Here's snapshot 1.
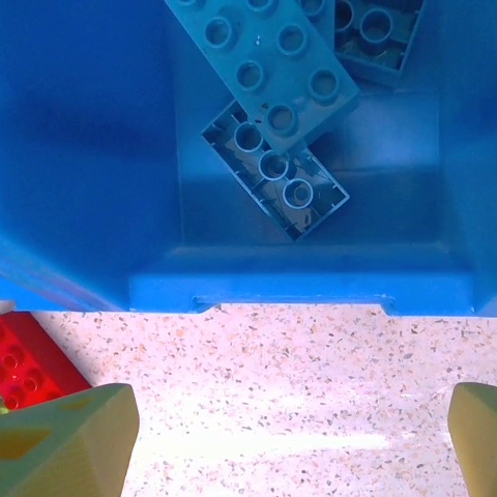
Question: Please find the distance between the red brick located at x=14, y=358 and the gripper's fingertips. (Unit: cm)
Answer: approx. 18.9 centimetres

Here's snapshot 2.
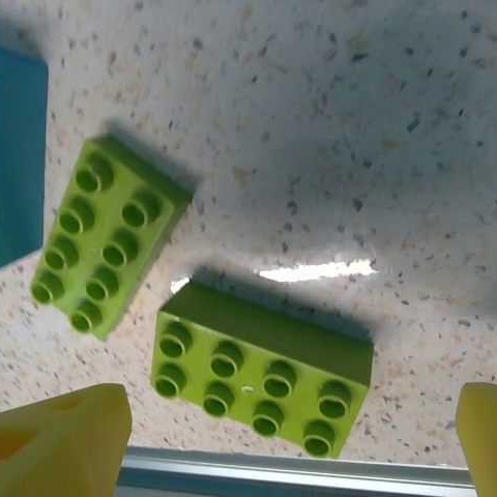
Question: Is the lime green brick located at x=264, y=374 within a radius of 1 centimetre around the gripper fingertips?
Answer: no

